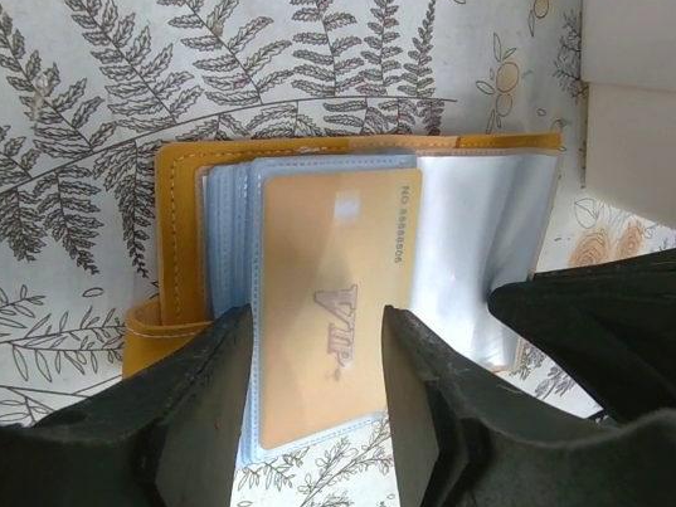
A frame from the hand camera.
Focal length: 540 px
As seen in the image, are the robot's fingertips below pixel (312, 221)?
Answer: Yes.
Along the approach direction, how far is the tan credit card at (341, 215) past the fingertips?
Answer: 2.7 cm.
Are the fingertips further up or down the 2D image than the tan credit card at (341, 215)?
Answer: Down.
